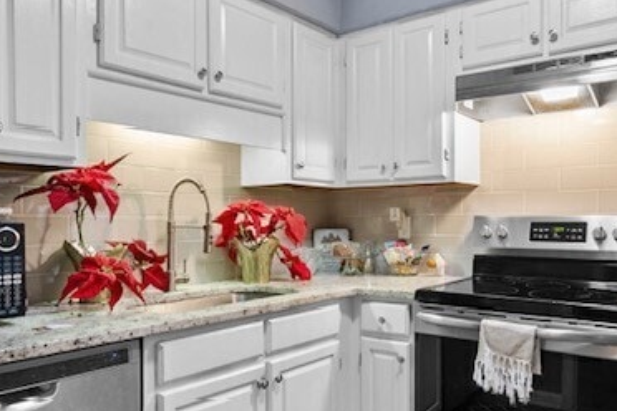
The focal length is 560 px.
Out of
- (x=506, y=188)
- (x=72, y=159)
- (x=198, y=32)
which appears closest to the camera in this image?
(x=72, y=159)

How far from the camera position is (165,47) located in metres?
2.13

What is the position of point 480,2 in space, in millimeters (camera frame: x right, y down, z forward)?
(778, -917, 2506)

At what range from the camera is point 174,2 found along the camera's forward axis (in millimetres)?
2173

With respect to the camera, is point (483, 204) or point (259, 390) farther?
point (483, 204)

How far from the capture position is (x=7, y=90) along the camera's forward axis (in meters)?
1.72

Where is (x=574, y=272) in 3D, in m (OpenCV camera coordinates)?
(1.17, 0.29, 2.38)

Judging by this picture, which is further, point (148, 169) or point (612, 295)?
point (148, 169)

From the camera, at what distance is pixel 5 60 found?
1720 mm

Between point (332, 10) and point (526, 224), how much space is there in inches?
58.5

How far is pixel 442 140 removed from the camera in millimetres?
2594

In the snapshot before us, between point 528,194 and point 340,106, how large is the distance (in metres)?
1.05

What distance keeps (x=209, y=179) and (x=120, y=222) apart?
0.52m

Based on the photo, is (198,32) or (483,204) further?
(483,204)

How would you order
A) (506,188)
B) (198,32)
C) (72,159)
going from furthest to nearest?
(506,188) → (198,32) → (72,159)

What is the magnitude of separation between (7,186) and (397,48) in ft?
5.91

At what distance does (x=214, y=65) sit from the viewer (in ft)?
7.62

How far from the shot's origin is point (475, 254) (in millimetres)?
2724

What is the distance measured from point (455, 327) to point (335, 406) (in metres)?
0.63

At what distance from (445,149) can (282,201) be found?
0.94 m

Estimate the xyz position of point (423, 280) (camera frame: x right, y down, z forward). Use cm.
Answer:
(55, 36, 262)

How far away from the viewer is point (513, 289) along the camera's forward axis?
2.25 metres

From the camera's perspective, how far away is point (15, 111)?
1735mm
